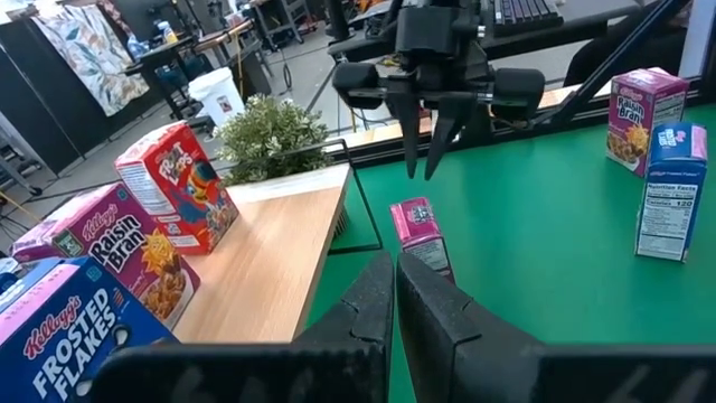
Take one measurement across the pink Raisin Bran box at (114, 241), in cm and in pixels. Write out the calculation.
Physical size ~ 12.7 cm
Endpoints: (51, 214), (198, 279)
Size in pixels = sqrt((198 - 51)**2 + (279 - 214)**2) = 161 px
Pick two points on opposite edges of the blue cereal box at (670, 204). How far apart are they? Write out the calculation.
Physical size ~ 13.8 cm
Endpoints: (662, 258), (683, 123)
Size in pixels = sqrt((683 - 662)**2 + (258 - 123)**2) = 137 px
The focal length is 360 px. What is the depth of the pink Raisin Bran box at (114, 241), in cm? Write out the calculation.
Distance from the camera = focal length * physical size / size in pixels = 360 * 12.7 / 161 = 28.4 cm
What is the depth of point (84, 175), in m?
3.78
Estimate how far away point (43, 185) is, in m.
3.80
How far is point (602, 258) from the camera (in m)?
0.41
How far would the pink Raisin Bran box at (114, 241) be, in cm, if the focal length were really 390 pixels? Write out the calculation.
Distance from the camera = focal length * physical size / size in pixels = 390 * 12.7 / 161 = 30.8 cm
